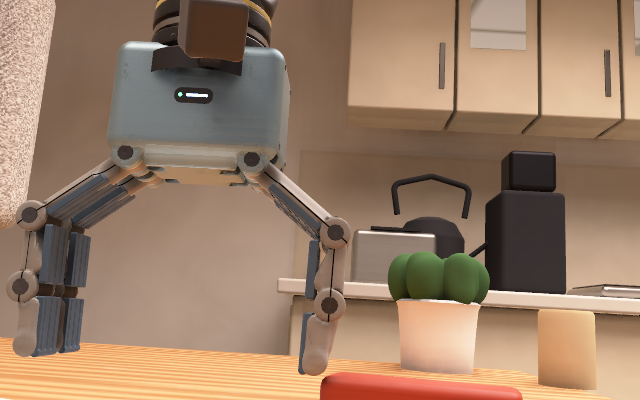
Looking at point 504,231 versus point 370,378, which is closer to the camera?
point 370,378

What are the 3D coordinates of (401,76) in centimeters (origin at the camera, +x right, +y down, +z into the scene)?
(32.4, -49.1, 239.9)

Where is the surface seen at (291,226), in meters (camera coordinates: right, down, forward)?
(-0.127, 0.118, 2.691)

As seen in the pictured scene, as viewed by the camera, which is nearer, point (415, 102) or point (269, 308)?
point (415, 102)

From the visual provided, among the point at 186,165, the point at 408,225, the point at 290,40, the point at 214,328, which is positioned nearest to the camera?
the point at 186,165

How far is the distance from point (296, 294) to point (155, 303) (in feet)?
2.92

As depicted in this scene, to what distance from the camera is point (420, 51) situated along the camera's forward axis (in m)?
2.42

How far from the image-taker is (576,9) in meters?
2.44

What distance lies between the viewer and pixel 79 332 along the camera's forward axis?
0.32 meters

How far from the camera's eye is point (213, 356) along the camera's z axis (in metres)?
0.99

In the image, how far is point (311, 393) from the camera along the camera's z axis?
60.6 centimetres

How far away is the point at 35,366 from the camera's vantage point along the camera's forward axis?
694mm

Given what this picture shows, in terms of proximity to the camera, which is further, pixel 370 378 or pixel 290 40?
pixel 290 40

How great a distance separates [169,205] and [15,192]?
140.0 cm

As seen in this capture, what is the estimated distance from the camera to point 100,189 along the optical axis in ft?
0.98

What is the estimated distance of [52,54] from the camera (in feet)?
9.43

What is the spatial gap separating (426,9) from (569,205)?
1067 millimetres

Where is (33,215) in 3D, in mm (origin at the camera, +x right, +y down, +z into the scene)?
(-137, 7, 289)

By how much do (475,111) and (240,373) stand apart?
184.9 centimetres

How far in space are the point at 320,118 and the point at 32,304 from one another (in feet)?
8.34

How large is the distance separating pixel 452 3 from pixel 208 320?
168.1cm

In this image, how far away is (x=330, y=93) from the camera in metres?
2.80

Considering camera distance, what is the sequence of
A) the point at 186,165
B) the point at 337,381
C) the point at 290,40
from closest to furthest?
the point at 337,381 → the point at 186,165 → the point at 290,40
